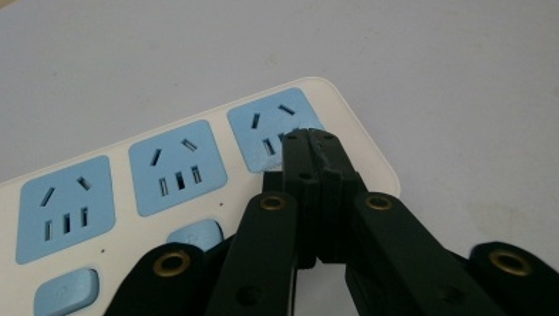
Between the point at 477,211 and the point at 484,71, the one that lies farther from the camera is the point at 484,71.
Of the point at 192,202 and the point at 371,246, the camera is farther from the point at 192,202.
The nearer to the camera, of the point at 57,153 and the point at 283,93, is the point at 283,93.
